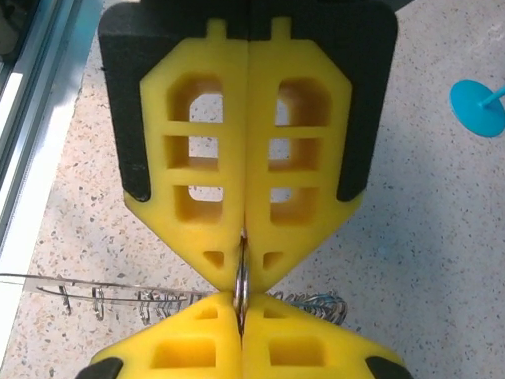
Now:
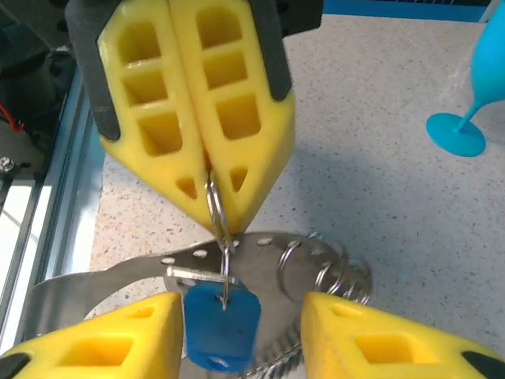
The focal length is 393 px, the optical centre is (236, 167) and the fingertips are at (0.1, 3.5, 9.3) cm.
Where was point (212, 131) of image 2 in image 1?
[258, 212]
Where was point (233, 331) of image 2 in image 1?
out of view
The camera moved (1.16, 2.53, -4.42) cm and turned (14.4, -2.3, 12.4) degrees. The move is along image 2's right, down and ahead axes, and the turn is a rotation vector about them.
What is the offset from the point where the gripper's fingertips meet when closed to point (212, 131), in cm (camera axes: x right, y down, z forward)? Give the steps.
Match in image 1: (258, 212)
Lens distortion: small
With the camera's turn undone = (258, 212) rotated by (-14.4, 2.3, -12.4) degrees = (297, 309)
Disparity in y = 309 - 131 = 178 px
Pixels from centre = 309 - 167 = 142 px
Depth = (focal length * move down - pixels from centre * move ahead) / disparity = (393 * 2.53 - 142 * (-4.42)) / 178 = (994.29 - (-627.64)) / 178 = 1621.93 / 178 = 9.1 cm
Right of the camera = (x - centre x) * depth / focal length = (212 - 236) * 9.1 / 393 = -0.6 cm
Down from the camera = (y - centre y) * depth / focal length = (131 - 167) * 9.1 / 393 = -0.8 cm
From the fingertips = (right, down, depth) - fingertips = (-0.6, -0.8, 9.1) - (0.1, 3.5, 9.3) = (-0.7, -4.3, -0.2) cm
Between the fingers? no
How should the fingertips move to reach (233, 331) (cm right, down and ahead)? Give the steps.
Match in image 1: out of view, so can't triangulate
Estimated depth: about 10.3 cm
Right of the camera = (x - centre x) * depth / focal length = (233 - 236) * 10.3 / 393 = -0.1 cm
Down from the camera = (y - centre y) * depth / focal length = (331 - 167) * 10.3 / 393 = 4.3 cm
From the fingertips = (right, down, depth) - fingertips = (-0.1, 4.3, 10.3) - (0.1, 3.5, 9.3) = (-0.2, 0.8, 1.0) cm
Between the fingers? maybe
